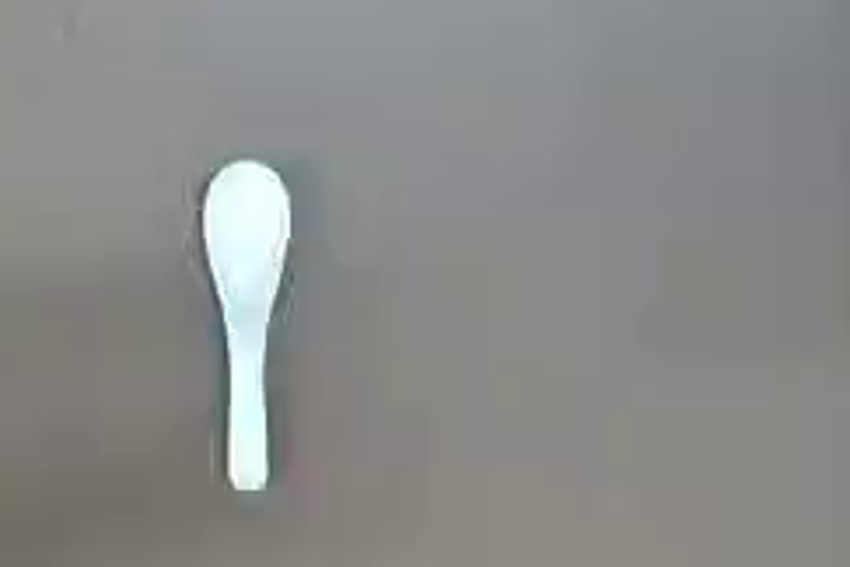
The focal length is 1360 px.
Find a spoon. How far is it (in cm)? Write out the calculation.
Location: (246, 323)
Opposite edges: (246, 159), (246, 491)
Size in pixels = 491 - 159 = 332 px
True size ≈ 14.6 cm
Depth = focal length × true size / size in pixels = 1360 × 14.6 / 332 = 59.8 cm
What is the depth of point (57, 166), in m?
0.581
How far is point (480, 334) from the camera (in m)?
0.592
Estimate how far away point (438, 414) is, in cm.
59.8
